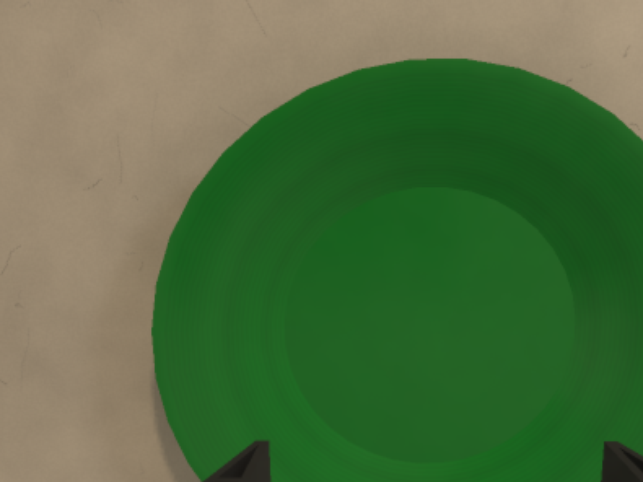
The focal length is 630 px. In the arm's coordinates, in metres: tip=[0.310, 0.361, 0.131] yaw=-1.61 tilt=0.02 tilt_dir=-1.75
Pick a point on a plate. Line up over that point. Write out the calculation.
Plate: at (435, 321)
Spot straight below the gripper: (412, 341)
Offset right in the image ≈ 0.007 m
Offset up in the image ≈ 0.006 m
Image right, in the arm's axes = (cos(yaw), sin(yaw)) = (cos(-1.61), sin(-1.61)) = (-0.039, -0.999)
Image up, in the arm's axes = (-sin(yaw), cos(yaw)) = (0.999, -0.039)
Move = offset right × image right + offset up × image up = 0.007 × (-0.039, -0.999) + 0.006 × (0.999, -0.039) = (0.006, -0.007) m
Goal = tip + move = (0.310, 0.361) + (0.006, -0.007) = (0.316, 0.354) m
Distance to move = √(0.006² + (-0.007)²) = 0.009 m
Lined up before moving (within 0.02 m)? 0.009 < 0.02, so yes
